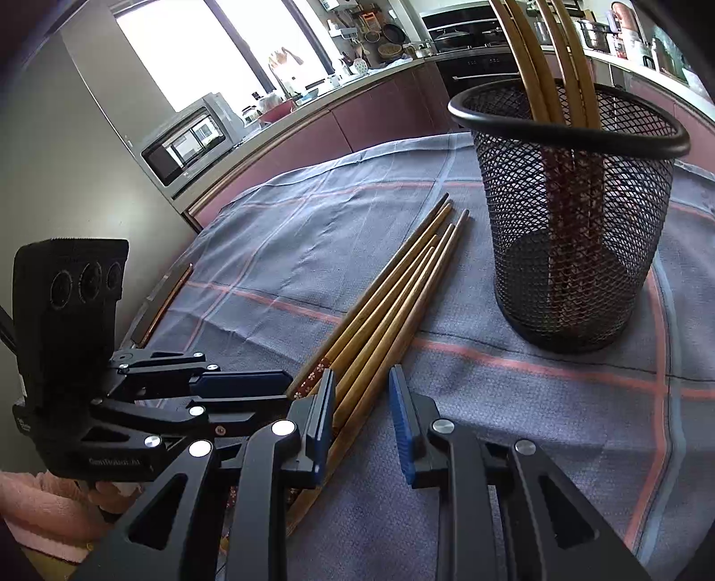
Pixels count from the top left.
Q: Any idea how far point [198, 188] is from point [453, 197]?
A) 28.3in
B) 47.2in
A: A
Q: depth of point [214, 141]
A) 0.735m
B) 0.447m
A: A
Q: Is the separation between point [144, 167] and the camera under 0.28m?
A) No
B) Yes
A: A
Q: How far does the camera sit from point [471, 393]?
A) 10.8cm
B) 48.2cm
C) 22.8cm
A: A
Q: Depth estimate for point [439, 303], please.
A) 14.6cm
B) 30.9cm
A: A
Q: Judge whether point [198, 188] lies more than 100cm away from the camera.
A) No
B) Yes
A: A
